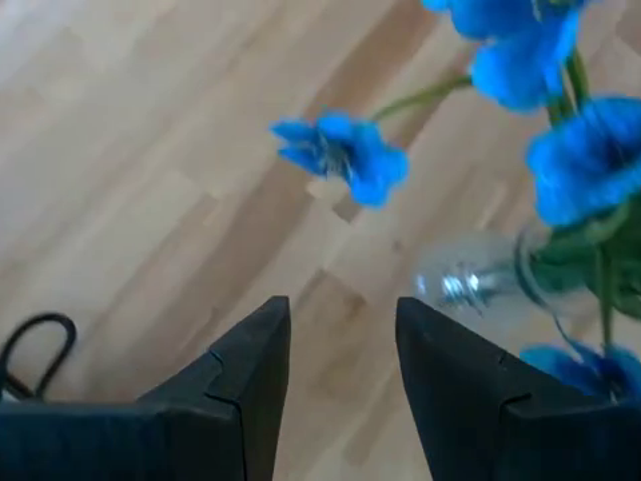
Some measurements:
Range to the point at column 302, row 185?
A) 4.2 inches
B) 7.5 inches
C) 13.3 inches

C)

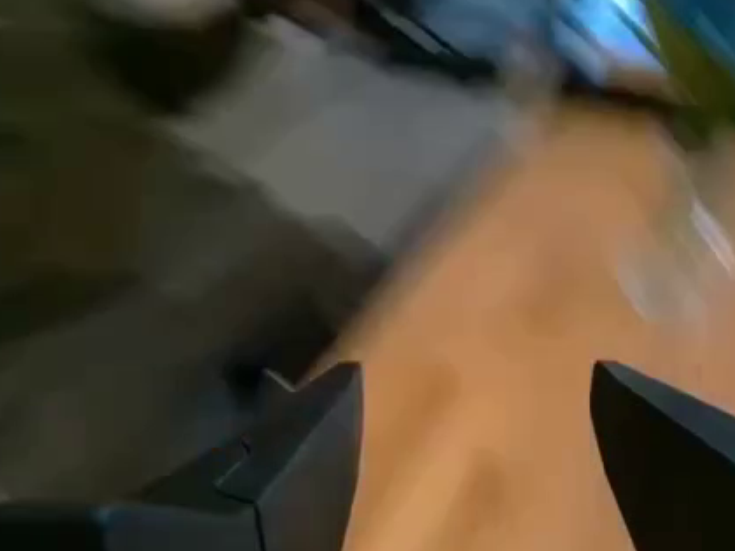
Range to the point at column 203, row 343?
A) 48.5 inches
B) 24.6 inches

B)

